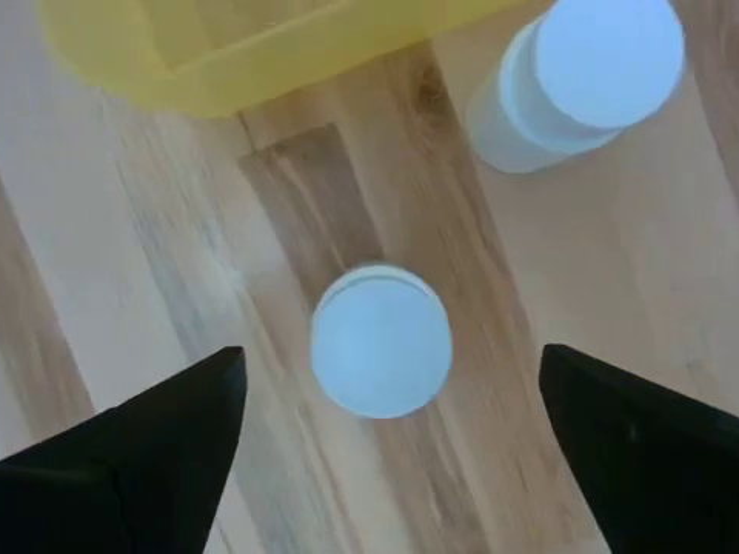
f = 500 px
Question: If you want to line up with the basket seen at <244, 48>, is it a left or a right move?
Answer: left

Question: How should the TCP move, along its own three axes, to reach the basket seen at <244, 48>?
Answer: 1.5 inches left, 2.7 inches up, 1.5 inches forward

